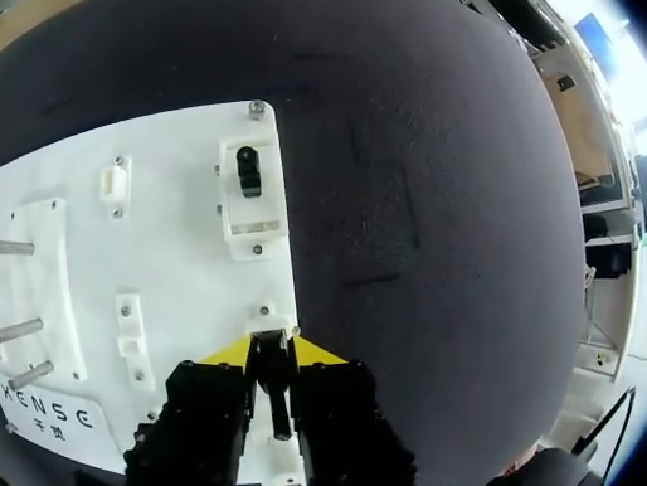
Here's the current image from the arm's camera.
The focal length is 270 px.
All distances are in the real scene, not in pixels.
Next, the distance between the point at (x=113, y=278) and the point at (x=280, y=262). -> 96mm
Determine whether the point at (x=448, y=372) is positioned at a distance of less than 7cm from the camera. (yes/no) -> no
